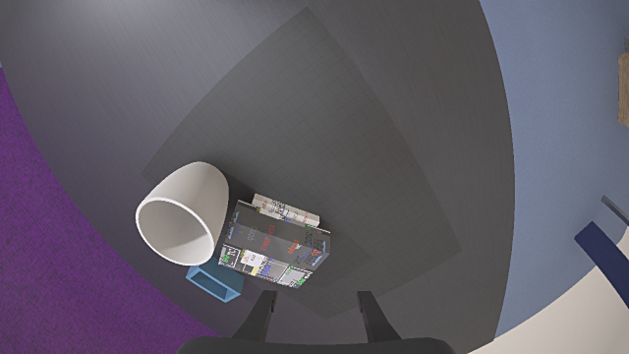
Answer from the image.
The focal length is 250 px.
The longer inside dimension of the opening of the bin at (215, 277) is 2.6 in.
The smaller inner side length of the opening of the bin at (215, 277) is 1.3 in.
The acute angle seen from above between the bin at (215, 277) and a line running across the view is 48°.
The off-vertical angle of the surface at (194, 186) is 2°.
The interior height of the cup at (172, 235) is 3.4 in.
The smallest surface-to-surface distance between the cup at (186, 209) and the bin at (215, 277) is 3.1 in.
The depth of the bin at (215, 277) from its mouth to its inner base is 1.1 in.
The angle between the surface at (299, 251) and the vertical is 81°.
